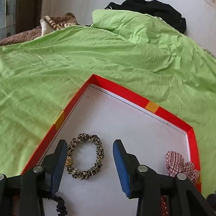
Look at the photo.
Of the two, the red-checked scrunchie located at 180,163 and the red-rimmed tray located at 119,89, the one nearest the camera is the red-checked scrunchie.
Straight-line distance, the leopard-print scrunchie located at 86,155 to the red-rimmed tray located at 119,89: one hundred forty-six millimetres.
The distance between the lens and the spot at pixel 158,39 is four hundred eighty-five millimetres.
Out of the black scrunchie located at 58,213 and the leopard-print scrunchie located at 86,155, the one further from the camera is the leopard-print scrunchie.
The real-world distance between the spot at pixel 100,10 and the spot at pixel 151,6 is approximately two hundred sixty-eight millimetres.
The spot at pixel 151,6 appears at a camera distance of five hundred millimetres.
